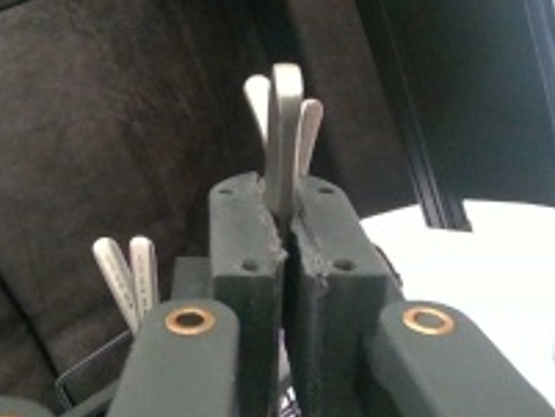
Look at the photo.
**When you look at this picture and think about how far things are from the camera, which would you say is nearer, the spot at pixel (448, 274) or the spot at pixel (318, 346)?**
the spot at pixel (318, 346)

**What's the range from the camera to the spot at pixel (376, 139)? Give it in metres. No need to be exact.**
1.6 m

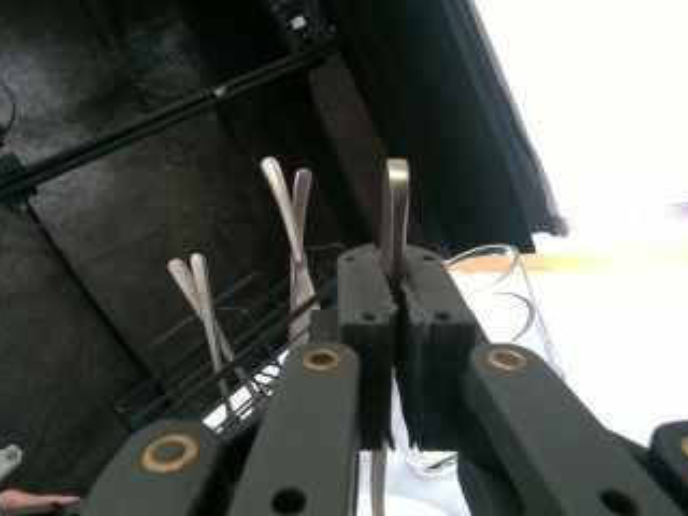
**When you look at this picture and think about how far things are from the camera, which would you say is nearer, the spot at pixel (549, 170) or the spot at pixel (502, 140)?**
the spot at pixel (502, 140)

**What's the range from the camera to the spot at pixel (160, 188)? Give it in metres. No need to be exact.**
1.2 m

